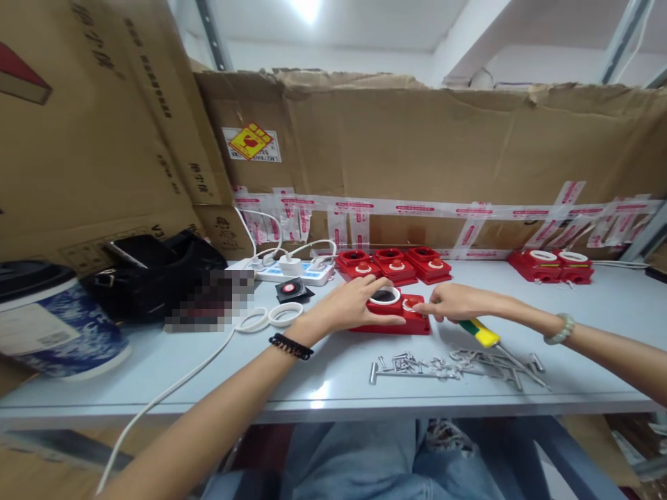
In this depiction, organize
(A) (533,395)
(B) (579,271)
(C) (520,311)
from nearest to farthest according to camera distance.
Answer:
(C) (520,311), (A) (533,395), (B) (579,271)

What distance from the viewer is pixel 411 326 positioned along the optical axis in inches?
12.28

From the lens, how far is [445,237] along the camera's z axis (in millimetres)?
496

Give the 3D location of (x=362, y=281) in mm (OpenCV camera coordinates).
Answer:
(46, 65, 346)

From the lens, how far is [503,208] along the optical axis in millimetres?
407

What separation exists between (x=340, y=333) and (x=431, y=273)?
0.771ft

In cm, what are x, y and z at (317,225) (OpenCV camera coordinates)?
(-3.5, -7.6, 54.5)

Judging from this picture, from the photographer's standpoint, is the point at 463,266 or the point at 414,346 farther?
the point at 463,266

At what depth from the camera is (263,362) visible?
10.33 inches

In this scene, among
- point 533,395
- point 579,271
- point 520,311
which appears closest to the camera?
point 520,311

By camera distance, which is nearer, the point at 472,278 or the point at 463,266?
the point at 472,278

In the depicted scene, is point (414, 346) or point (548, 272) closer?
point (414, 346)

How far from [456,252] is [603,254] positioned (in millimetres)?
428

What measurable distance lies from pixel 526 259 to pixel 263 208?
63.8 cm

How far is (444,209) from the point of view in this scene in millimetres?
435

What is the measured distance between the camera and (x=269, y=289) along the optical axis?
52.2 centimetres

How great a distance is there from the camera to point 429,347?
0.295 metres

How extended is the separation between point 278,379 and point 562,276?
59.5cm

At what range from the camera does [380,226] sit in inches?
19.73

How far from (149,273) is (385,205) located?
0.424 meters

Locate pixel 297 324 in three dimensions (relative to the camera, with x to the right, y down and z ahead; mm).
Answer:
(-42, 121, 291)

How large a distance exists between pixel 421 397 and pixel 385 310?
0.437ft

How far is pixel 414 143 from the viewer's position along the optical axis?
37.7 centimetres
